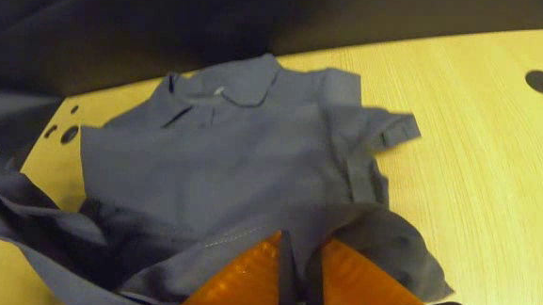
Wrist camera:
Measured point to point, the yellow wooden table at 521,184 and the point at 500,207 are 4.2 centimeters apart.
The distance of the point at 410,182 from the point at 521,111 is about 19.3 centimeters.
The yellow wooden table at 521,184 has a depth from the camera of 23.9 centimeters.
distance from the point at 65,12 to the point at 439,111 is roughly 55.3 centimeters
